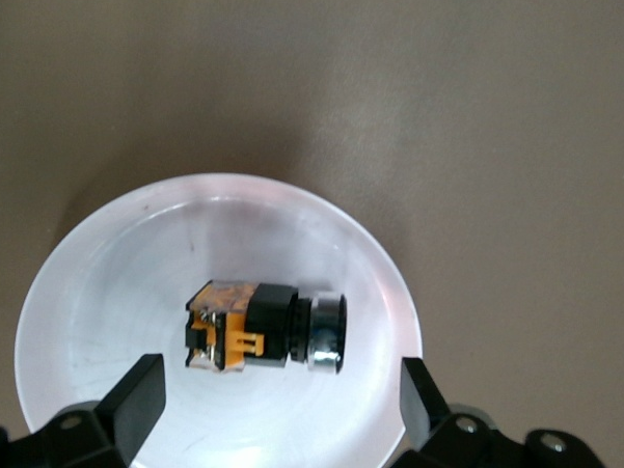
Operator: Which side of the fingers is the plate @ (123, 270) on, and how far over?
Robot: 77 millimetres left.
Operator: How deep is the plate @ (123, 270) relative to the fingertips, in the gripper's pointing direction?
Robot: Looks like 26 millimetres.
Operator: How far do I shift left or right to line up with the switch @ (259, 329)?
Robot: 11 millimetres left.
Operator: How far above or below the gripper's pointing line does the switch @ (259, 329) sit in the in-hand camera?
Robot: Move 15 millimetres up.
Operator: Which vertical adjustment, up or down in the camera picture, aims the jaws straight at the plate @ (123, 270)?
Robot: Up.
